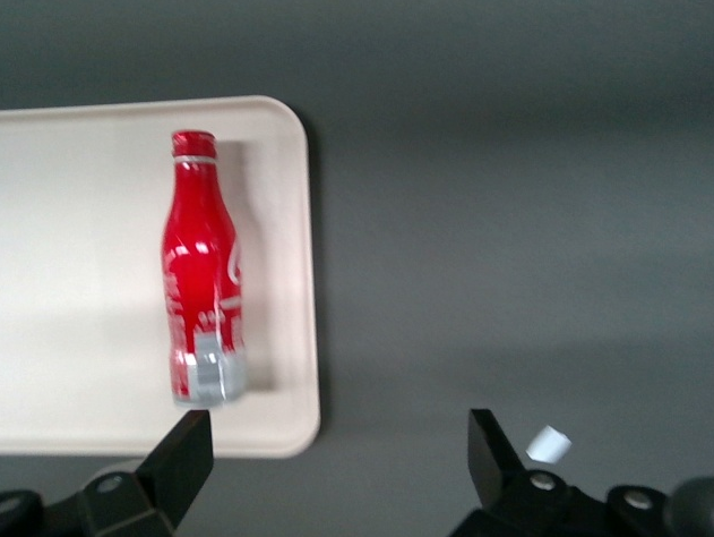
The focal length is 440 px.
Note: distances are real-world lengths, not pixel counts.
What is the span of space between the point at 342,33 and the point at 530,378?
28.9cm

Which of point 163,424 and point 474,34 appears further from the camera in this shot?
point 163,424

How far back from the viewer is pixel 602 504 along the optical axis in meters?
0.096

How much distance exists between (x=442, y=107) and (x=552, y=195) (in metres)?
0.101

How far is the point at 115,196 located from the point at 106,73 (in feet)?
0.302

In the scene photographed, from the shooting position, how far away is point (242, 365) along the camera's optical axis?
11.86 inches

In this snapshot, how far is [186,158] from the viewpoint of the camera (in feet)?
0.922

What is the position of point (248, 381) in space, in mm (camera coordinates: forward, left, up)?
(342, 85, -88)

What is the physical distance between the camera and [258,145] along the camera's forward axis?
32.3 cm

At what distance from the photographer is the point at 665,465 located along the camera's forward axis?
32.3 centimetres

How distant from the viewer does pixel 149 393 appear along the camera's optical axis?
1.152 feet

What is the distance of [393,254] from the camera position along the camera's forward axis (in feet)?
1.065

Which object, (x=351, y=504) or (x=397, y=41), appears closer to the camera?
(x=397, y=41)

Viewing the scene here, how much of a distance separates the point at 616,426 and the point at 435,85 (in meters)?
0.286

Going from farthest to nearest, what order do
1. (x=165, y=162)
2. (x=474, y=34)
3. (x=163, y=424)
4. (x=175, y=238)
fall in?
(x=163, y=424) > (x=165, y=162) > (x=474, y=34) > (x=175, y=238)

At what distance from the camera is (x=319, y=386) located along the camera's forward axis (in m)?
0.340

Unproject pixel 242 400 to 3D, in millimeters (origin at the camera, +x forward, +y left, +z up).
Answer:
(345, 90, -104)
